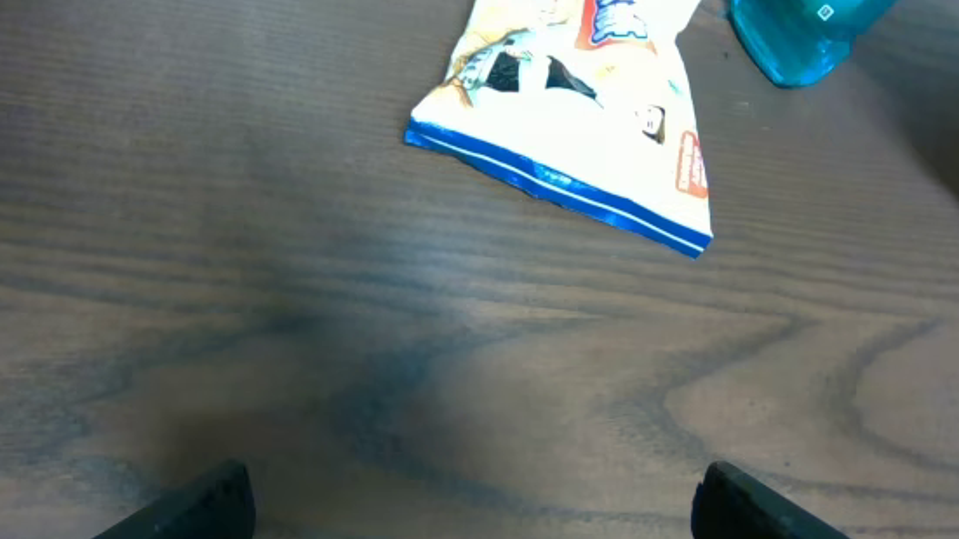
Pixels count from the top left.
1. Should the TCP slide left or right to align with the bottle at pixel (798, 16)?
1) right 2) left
1)
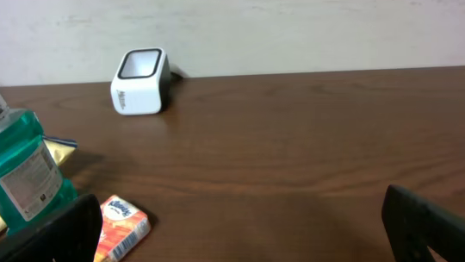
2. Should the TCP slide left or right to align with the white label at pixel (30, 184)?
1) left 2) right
1)
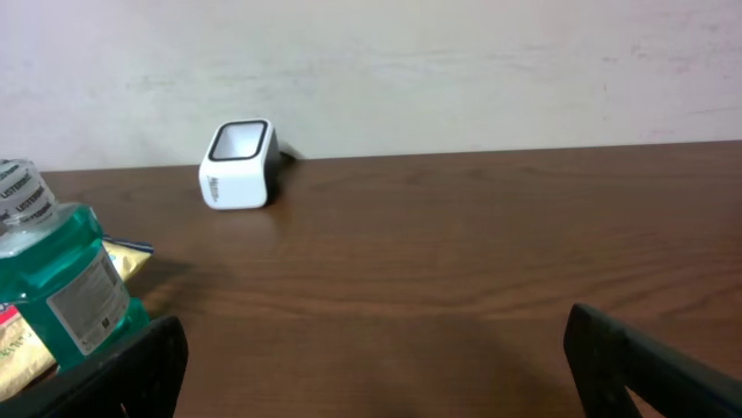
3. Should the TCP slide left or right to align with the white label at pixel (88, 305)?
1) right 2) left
2)
